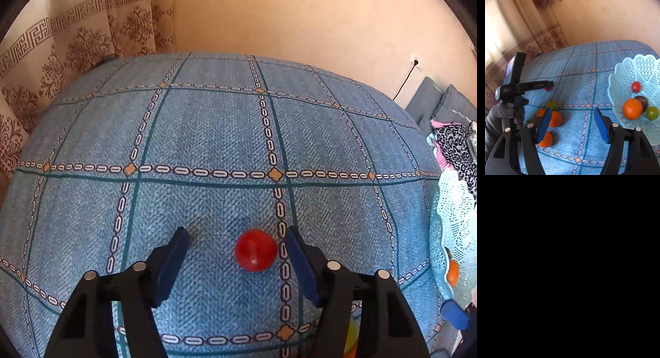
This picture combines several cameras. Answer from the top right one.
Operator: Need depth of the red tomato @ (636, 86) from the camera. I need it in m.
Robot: ~0.151m
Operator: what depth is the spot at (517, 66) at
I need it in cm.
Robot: ~15.4cm
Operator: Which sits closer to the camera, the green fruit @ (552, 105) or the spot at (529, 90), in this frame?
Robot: the spot at (529, 90)
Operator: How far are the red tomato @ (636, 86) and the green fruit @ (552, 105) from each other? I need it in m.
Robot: ~0.208m
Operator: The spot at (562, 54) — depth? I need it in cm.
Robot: ~44.2cm
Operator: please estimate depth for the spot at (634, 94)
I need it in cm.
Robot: ~16.1cm
